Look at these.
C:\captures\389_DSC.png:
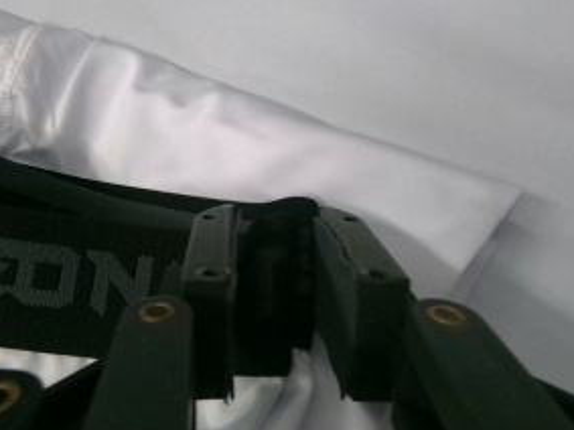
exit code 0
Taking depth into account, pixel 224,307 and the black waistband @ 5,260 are 5.0 cm apart.
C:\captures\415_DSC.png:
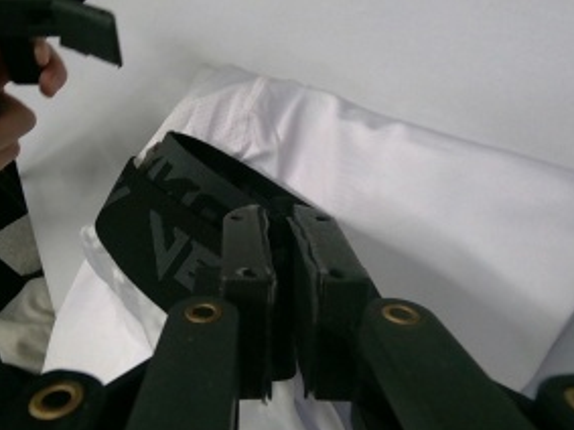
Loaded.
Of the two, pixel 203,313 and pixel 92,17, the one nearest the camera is pixel 203,313.
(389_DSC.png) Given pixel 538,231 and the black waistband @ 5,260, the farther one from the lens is pixel 538,231.
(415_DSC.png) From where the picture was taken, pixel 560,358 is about 13.7 cm away.
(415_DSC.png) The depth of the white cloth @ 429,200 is 18.0 cm.
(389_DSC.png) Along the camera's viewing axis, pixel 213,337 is 6.8 cm out.
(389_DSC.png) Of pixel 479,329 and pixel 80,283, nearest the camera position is pixel 479,329.
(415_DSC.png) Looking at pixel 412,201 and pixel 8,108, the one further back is pixel 8,108.
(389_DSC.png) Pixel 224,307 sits 6.8 cm from the camera.
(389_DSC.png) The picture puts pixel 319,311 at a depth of 8.6 cm.
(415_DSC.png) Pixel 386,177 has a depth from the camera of 19.3 cm.
